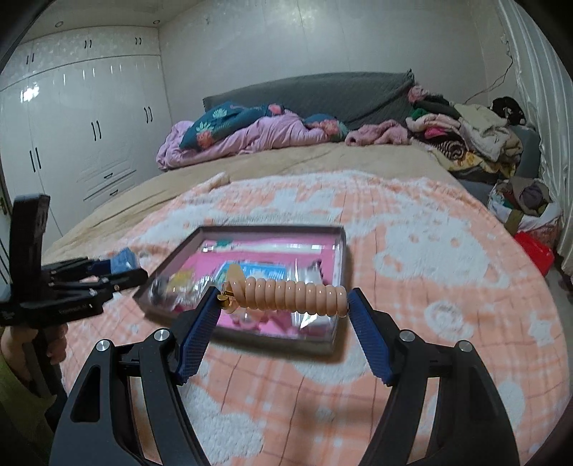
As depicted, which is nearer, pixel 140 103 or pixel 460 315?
pixel 460 315

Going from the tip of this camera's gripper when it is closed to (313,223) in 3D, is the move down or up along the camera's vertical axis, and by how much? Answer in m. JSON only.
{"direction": "up", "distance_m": 0.063}

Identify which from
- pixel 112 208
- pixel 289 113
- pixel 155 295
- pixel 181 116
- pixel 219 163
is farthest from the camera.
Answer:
pixel 181 116

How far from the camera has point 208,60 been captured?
6.164 ft

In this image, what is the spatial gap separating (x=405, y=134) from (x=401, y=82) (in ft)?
2.505

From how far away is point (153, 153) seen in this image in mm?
2275

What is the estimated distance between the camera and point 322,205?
1.799 feet

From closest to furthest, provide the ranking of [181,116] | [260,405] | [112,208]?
[260,405] → [112,208] → [181,116]

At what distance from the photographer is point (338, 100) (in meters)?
1.637

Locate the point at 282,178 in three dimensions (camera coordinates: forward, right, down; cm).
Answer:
(77.6, -0.8, -20.6)

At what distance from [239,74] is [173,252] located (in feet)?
7.791

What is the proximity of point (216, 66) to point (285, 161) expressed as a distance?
1.962 meters

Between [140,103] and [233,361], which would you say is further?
[140,103]

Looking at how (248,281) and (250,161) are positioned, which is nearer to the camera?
(248,281)

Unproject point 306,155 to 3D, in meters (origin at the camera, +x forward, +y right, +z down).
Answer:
(1.120, 0.120, -0.428)

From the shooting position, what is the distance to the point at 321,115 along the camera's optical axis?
1.397m

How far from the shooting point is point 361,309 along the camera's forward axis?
0.096 metres

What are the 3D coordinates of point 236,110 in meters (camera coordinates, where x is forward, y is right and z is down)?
(1.471, -0.367, -0.957)

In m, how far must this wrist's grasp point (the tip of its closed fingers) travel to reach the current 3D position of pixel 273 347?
0.132

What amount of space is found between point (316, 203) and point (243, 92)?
2000 millimetres

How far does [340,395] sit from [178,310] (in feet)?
0.780

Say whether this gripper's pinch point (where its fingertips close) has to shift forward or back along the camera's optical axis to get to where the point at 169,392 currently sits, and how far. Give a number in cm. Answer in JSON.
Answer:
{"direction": "back", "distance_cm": 8.4}

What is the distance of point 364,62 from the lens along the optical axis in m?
1.479

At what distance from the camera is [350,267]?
0.332m

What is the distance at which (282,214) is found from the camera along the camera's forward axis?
0.525 metres

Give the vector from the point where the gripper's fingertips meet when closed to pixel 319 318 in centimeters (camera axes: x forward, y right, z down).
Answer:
(8.1, 3.4, 4.8)

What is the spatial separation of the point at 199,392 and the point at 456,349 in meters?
0.245
